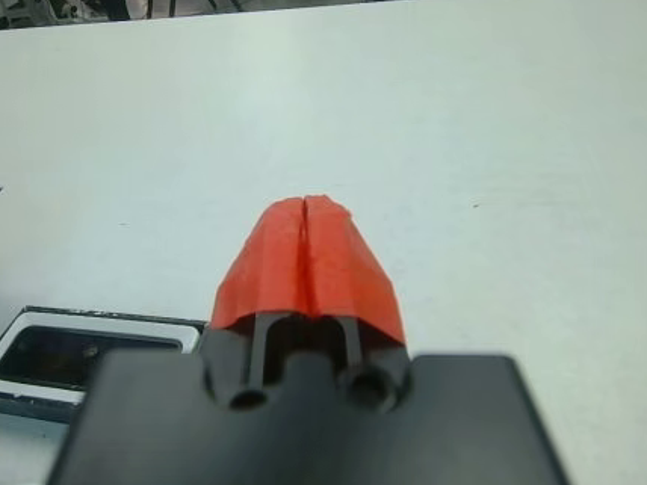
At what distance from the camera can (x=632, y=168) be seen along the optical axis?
11.33 inches

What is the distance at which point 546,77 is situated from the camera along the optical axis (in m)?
0.385

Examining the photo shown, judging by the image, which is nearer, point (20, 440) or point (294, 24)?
point (20, 440)

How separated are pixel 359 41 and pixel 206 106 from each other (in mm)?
190

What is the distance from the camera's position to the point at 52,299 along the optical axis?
0.852ft

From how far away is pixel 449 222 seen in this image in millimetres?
270

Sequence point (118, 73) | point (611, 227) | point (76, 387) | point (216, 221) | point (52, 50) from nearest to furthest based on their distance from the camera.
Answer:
point (76, 387) → point (611, 227) → point (216, 221) → point (118, 73) → point (52, 50)

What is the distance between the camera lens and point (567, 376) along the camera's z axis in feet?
0.633

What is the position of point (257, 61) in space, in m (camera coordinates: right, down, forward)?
(-0.072, -0.199, 0.493)

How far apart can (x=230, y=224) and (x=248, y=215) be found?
0.045 feet

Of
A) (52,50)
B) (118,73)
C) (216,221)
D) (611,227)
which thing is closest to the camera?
(611,227)

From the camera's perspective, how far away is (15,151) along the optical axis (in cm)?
40.7

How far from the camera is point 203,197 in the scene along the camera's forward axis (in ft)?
1.047

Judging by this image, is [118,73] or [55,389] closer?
[55,389]

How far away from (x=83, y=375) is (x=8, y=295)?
0.385ft

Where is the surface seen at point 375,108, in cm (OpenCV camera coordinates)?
(4.4, -11.4, 38.5)

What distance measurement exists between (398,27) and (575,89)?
0.220 m

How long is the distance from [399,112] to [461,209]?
0.429 feet

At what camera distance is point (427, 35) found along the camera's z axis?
0.485 meters

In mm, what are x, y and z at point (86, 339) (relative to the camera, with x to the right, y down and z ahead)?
(-112, 46, 208)

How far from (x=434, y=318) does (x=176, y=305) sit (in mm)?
138

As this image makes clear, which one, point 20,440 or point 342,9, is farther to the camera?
point 342,9

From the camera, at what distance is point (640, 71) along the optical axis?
37.4 centimetres
